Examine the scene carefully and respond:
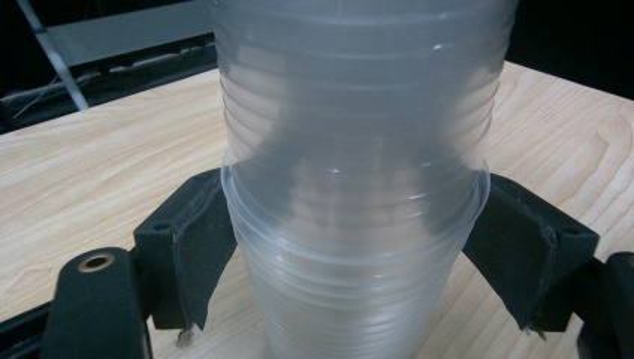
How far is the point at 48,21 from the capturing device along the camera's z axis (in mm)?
1212

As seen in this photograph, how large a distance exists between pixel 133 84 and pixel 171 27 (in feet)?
1.437

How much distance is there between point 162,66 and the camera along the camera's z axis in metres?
1.881

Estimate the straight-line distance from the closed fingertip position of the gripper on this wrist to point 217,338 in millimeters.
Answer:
102

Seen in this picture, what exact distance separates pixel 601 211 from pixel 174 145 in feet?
1.060

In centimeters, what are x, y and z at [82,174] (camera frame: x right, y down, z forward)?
(-18.4, -0.4, 25.4)

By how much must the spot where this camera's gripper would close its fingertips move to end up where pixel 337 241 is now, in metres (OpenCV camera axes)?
(-0.005, 0.006, -0.042)

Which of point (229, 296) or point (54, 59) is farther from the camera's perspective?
point (54, 59)

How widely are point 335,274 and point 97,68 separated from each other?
2.161 metres

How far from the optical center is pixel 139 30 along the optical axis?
1.393 m

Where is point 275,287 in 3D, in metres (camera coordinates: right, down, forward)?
(-0.011, 0.028, 0.085)

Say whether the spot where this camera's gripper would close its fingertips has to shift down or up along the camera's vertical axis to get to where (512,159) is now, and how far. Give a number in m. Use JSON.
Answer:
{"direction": "up", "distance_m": 0.024}

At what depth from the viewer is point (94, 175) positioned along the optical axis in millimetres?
251

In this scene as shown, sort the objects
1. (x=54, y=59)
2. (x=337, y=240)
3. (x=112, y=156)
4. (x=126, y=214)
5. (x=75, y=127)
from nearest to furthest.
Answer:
(x=337, y=240), (x=126, y=214), (x=112, y=156), (x=75, y=127), (x=54, y=59)

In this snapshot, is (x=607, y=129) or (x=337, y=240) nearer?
(x=337, y=240)

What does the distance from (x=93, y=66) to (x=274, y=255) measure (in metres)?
2.149

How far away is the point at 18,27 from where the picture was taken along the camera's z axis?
1442 millimetres

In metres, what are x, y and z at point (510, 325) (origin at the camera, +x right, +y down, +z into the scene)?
(0.096, 0.072, 0.160)

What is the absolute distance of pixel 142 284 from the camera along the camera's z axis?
0.064 meters

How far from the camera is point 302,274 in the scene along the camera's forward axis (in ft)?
0.252

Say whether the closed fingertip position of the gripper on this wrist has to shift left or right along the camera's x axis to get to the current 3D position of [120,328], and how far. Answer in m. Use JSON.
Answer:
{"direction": "left", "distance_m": 0.039}

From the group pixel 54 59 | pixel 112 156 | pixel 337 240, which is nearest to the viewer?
pixel 337 240

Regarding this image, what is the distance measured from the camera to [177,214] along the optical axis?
7.3 cm

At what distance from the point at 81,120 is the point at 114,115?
0.098ft

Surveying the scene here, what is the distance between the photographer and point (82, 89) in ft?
5.500

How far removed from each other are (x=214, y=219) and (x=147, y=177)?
0.648ft

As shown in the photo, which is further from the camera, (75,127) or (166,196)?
(75,127)
